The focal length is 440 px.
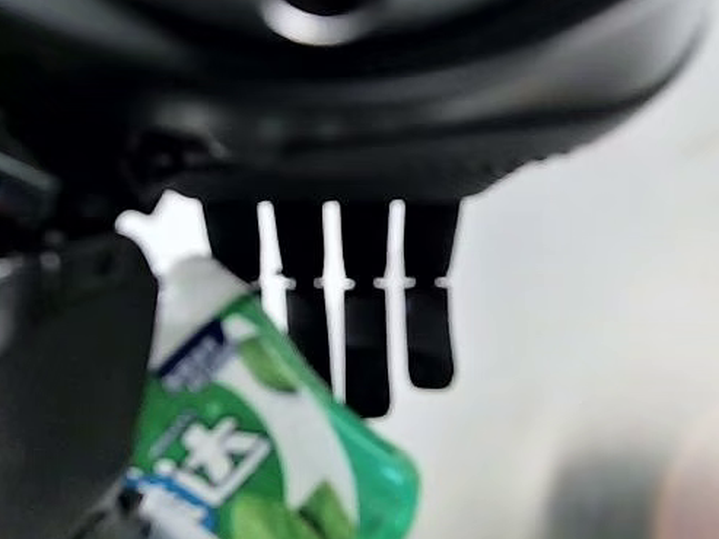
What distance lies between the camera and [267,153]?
0.205ft

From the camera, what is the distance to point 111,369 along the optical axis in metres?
0.073

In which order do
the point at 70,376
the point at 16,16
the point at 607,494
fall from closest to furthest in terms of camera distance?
the point at 16,16 < the point at 70,376 < the point at 607,494

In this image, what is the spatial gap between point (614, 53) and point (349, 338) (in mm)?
98

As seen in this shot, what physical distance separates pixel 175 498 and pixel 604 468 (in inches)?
6.87

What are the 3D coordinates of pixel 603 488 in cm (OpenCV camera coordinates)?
(10.1, 9.2, 18.0)

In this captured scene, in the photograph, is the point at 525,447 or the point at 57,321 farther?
the point at 525,447

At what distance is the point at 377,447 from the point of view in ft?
0.310

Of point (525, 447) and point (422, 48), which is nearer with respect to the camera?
point (422, 48)

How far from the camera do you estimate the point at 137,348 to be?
0.252 feet

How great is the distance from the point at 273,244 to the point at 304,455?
0.250 ft

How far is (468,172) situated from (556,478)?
0.542ft

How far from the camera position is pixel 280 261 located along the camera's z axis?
0.144 meters

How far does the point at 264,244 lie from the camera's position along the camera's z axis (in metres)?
0.143

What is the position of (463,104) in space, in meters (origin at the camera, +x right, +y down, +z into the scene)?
(0.012, -0.020, 0.055)

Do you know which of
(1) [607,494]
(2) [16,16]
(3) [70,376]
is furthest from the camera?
(1) [607,494]

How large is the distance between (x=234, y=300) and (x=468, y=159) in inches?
2.05

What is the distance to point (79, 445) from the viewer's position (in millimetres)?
71

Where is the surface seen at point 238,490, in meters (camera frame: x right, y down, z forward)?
(-0.025, 0.046, 0.087)

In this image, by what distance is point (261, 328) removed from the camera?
89mm

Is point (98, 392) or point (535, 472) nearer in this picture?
point (98, 392)

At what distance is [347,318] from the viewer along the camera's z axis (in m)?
0.132

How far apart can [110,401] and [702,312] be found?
0.749 ft
